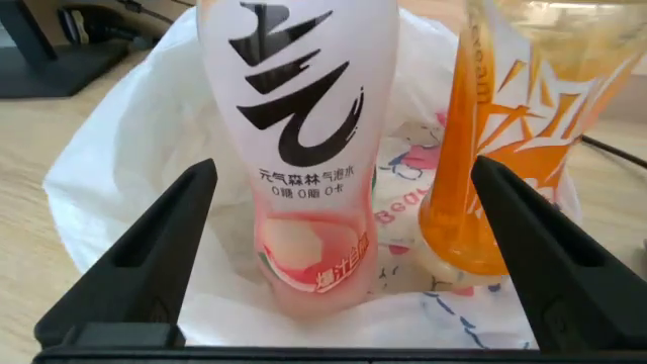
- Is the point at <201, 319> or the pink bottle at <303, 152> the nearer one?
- The pink bottle at <303, 152>.
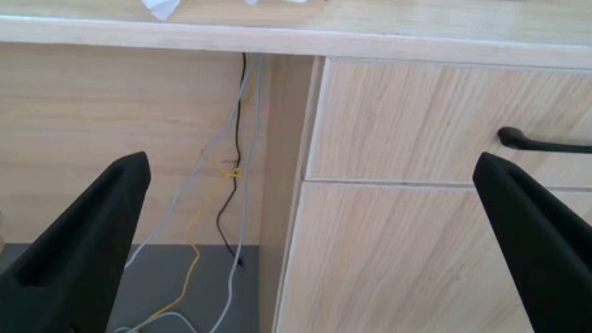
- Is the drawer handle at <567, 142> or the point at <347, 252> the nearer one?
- The drawer handle at <567, 142>.
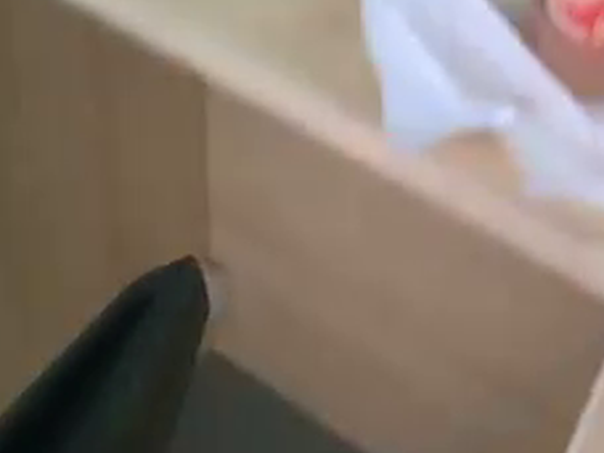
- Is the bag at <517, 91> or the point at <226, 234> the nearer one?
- The bag at <517, 91>.
